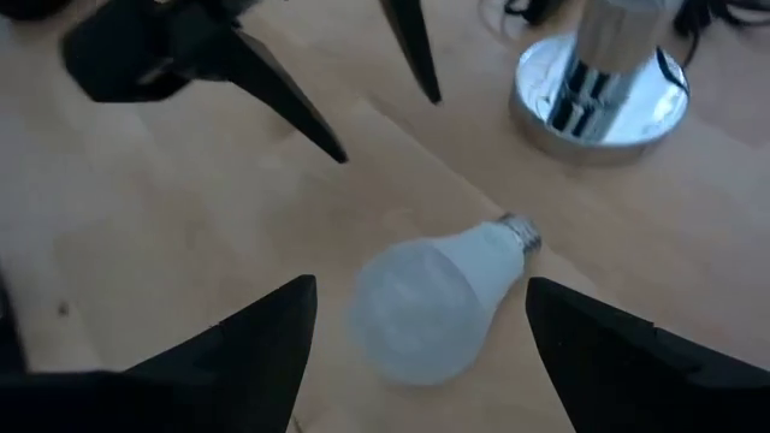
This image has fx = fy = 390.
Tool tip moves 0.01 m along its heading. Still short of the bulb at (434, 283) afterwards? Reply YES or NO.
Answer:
YES.
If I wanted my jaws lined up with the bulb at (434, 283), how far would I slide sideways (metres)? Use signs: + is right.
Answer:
0.007
